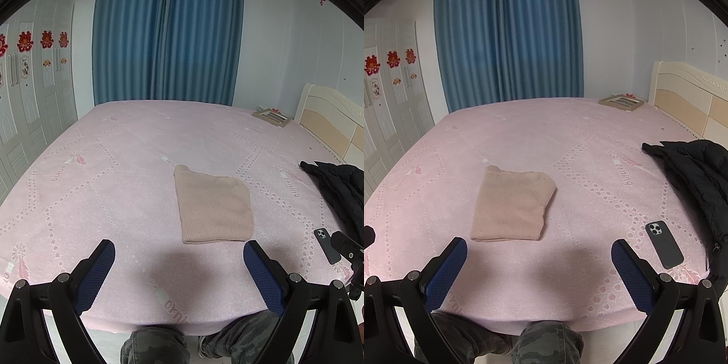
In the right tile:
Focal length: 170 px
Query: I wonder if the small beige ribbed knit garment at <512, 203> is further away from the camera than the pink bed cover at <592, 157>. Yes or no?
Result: No
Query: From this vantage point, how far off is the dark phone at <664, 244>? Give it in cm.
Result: 34.8 cm
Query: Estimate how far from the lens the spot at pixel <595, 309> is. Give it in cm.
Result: 25.9 cm
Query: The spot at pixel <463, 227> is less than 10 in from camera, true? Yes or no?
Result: No
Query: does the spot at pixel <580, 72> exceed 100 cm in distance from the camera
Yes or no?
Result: Yes
